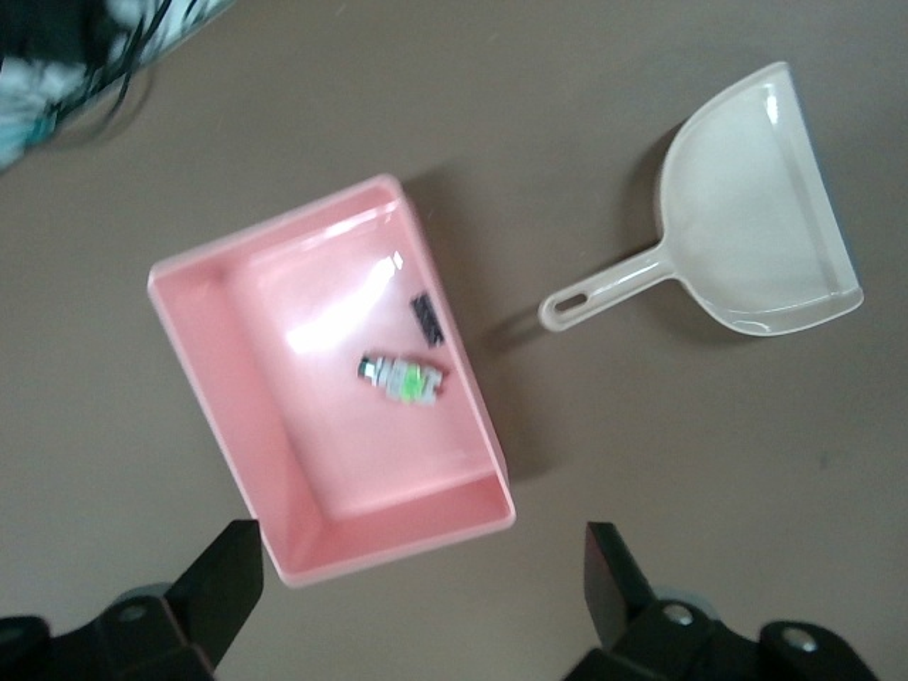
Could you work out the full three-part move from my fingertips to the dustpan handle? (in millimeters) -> 127 mm to the right; 70 mm up; 395 mm forward
